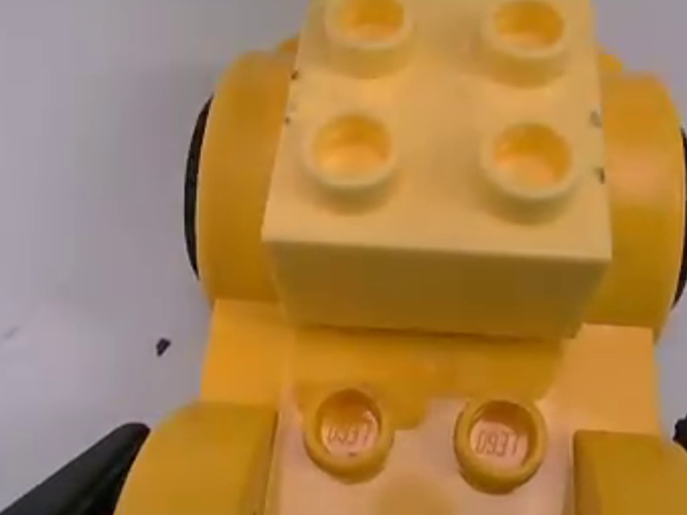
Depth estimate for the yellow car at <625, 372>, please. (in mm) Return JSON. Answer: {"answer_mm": 88}
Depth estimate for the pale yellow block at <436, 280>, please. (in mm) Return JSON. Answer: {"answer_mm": 77}
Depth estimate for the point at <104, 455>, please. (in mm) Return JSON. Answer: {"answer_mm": 86}
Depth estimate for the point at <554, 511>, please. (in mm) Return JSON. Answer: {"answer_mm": 82}
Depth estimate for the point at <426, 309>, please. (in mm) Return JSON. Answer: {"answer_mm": 82}
